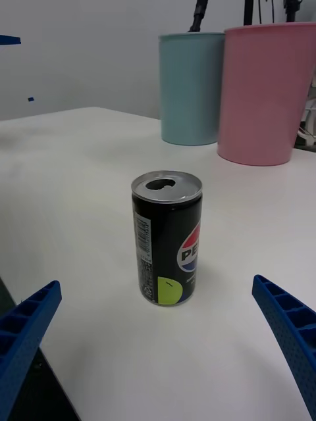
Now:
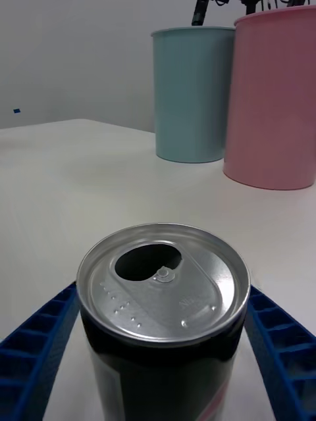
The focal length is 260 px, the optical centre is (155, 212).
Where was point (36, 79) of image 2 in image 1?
[48, 69]
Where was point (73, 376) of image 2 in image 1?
[116, 266]
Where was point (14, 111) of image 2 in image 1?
[29, 99]
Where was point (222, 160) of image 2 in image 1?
[216, 143]
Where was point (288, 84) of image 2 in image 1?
[263, 82]
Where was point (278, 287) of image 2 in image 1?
[244, 225]
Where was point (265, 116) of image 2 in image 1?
[247, 107]
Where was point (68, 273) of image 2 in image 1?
[104, 219]
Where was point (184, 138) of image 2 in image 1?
[185, 124]
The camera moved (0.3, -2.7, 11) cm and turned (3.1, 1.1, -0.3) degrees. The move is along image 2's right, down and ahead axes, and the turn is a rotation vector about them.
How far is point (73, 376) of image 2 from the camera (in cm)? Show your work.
In image 1: (116, 266)
Lens distortion: too large to triangulate
Depth by eye ≈ 15.1 cm
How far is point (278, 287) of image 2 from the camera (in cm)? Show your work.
In image 1: (244, 225)
Lens distortion: small
Without the rotation = (244, 225) rotated by (-3.1, -1.1, 0.3) degrees = (239, 239)
Parallax in y = 239 - 287 = -48 px
Pixels from centre = 239 - 212 = 27 px
Depth = (focal length * move down - pixels from centre * move ahead) / parallax = (260 * (-2.7) - 27 * 11) / (-48) = (-702 - 297) / (-48) = -999 / (-48) = 20.8 cm
